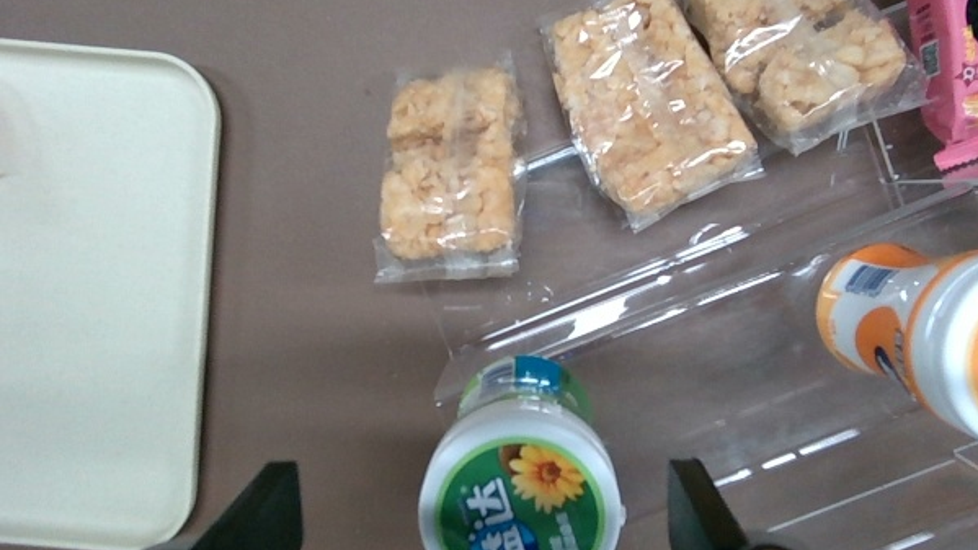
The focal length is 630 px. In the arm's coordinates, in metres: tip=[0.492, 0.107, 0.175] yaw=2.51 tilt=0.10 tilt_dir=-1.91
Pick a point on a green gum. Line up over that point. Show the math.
Green gum: pixel (523, 503)
Spot straight below the gripper: (494, 452)
Error right in the picture ~ 0.007 m
Error up in the picture ~ -0.013 m
Picture right, in the arm's axes = (cos(yaw), sin(yaw)) = (cos(2.51), sin(2.51)) = (-0.807, 0.590)
Picture up, in the arm's axes = (-sin(yaw), cos(yaw)) = (-0.590, -0.807)
Move = error right * picture right + error up * picture up = 0.007 * (-0.807, 0.590) + (-0.013) * (-0.590, -0.807) = (0.002, 0.015) m
Goal = tip + move = (0.492, 0.107) + (0.002, 0.015) = (0.494, 0.122) m
Distance to move = sqrt(0.002**2 + 0.015**2) = 0.015 m
Lined up before moving (within 0.02 m)? 0.015 < 0.02, so yes
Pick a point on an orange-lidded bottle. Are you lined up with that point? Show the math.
Orange-lidded bottle: pixel (947, 341)
Spot straight below the gripper: (494, 452)
Error right in the picture ~ 0.120 m
Error up in the picture ~ 0.026 m
Picture right, in the arm's axes = (cos(yaw), sin(yaw)) = (cos(2.51), sin(2.51)) = (-0.807, 0.590)
Picture up, in the arm's axes = (-sin(yaw), cos(yaw)) = (-0.590, -0.807)
Move = error right * picture right + error up * picture up = 0.120 * (-0.807, 0.590) + 0.026 * (-0.590, -0.807) = (-0.112, 0.050) m
Goal = tip + move = (0.492, 0.107) + (-0.112, 0.050) = (0.380, 0.157) m
Distance to move = sqrt((-0.112)**2 + 0.050**2) = 0.123 m
Lined up (within 0.02 m)? 0.123 >= 0.02, so no
